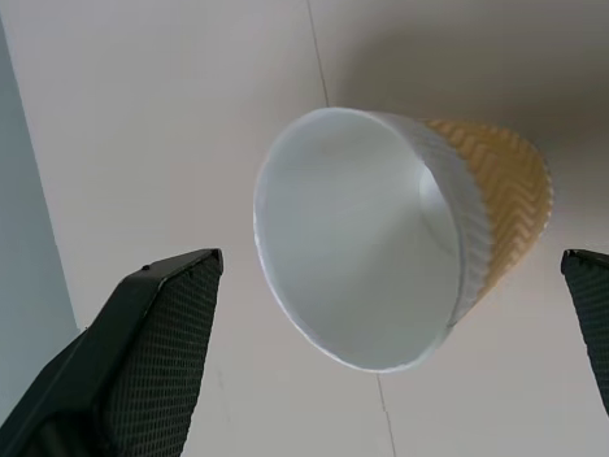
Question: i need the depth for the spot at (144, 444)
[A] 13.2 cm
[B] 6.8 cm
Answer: B

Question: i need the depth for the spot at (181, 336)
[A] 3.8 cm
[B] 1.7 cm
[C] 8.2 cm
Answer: C

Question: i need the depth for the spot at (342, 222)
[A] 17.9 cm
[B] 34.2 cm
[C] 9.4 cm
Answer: A

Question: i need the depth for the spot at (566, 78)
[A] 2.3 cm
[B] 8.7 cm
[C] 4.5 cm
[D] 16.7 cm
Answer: D

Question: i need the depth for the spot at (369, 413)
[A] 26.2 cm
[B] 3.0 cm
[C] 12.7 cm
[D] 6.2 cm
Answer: A

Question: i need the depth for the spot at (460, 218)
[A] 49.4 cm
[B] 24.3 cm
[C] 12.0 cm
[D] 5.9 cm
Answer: C

